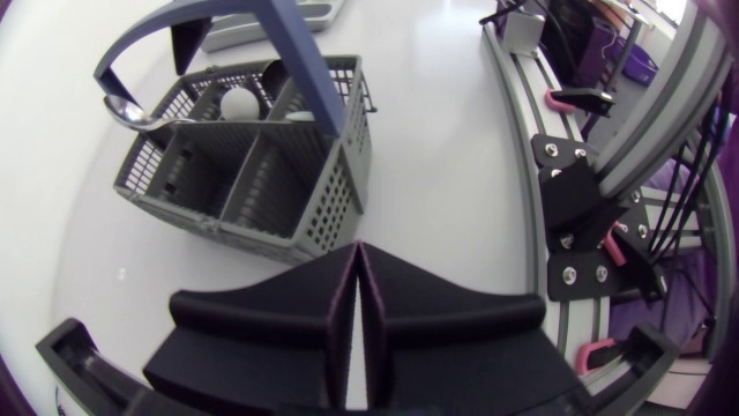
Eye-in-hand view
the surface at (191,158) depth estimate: 24.3 cm.
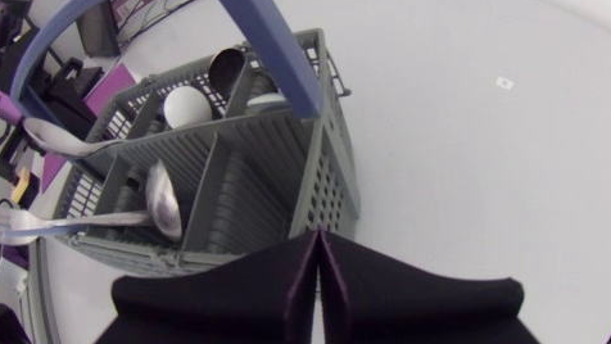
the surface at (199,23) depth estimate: 59.2 cm.
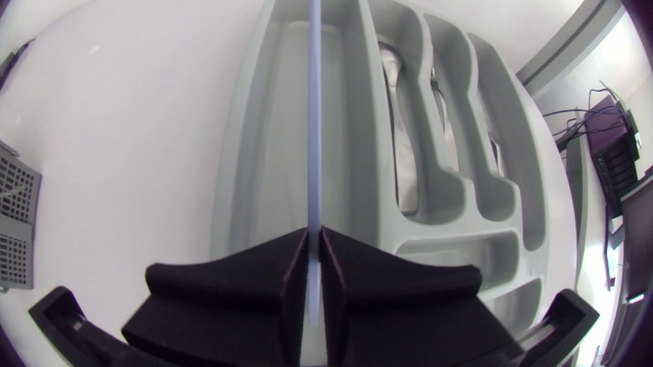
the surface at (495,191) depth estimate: 15.7 cm.
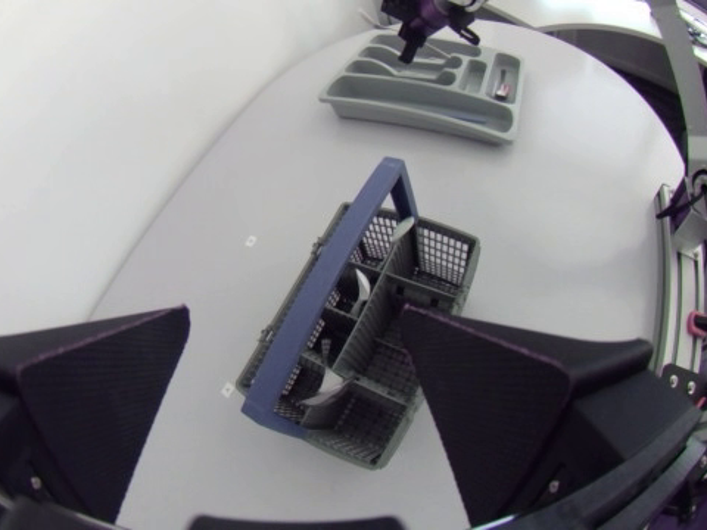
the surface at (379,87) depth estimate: 57.3 cm.
